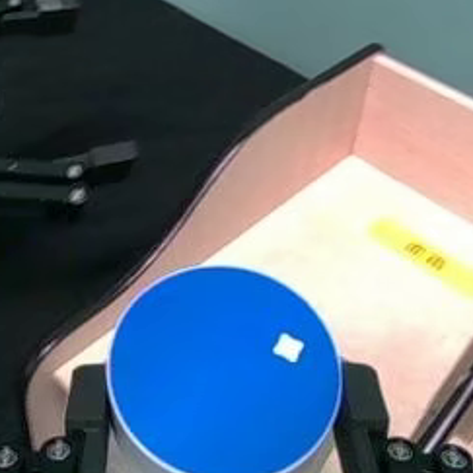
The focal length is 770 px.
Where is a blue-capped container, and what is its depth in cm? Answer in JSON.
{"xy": [220, 364], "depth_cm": 15.1}
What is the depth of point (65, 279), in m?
0.396
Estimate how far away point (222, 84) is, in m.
0.541
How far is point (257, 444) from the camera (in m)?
0.143
